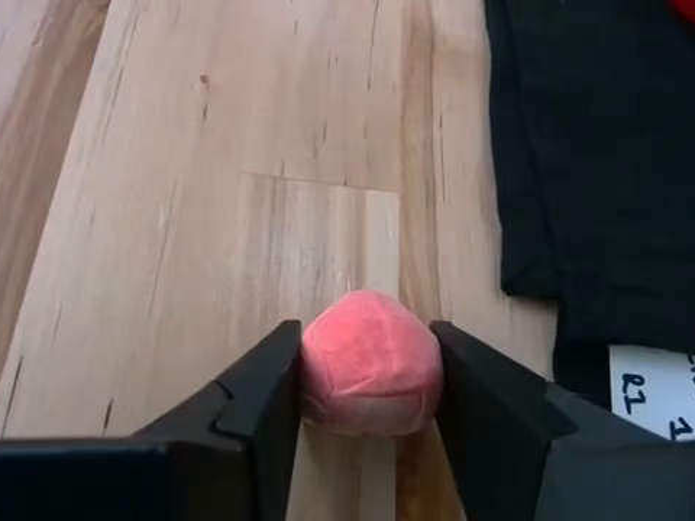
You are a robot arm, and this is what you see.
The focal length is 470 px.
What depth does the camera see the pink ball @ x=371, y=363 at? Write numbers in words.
nine centimetres
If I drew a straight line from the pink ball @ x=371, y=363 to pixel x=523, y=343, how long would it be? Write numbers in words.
six centimetres
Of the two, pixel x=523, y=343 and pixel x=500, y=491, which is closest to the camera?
pixel x=500, y=491
